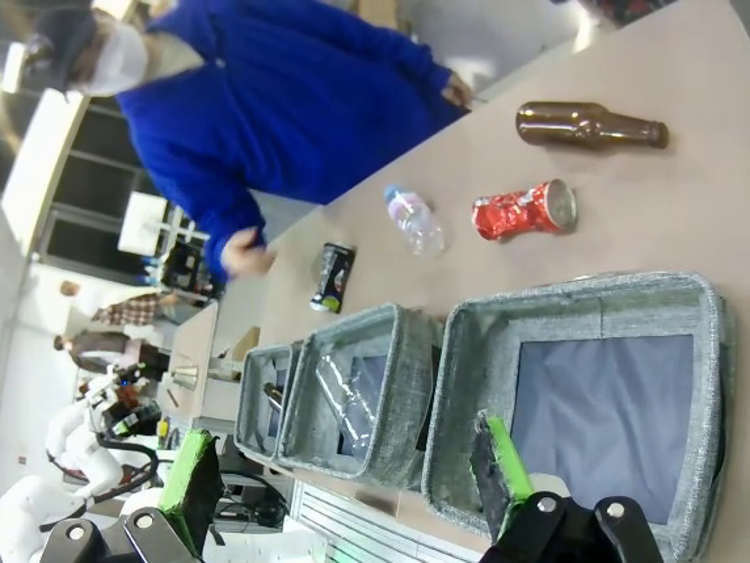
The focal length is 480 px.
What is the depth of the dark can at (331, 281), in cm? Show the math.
Physical span ≈ 12.7 cm
Edge pixels: (324, 312), (340, 245)
Span in pixels = √((340 − 324)² + (312 − 245)²) = 69 px
Distance = focal length × physical span ÷ span in pixels = 480 × 12.7 ÷ 69 = 88.3 cm
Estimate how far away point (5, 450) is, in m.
4.660
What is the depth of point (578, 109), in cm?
42.2
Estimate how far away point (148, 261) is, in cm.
510.0
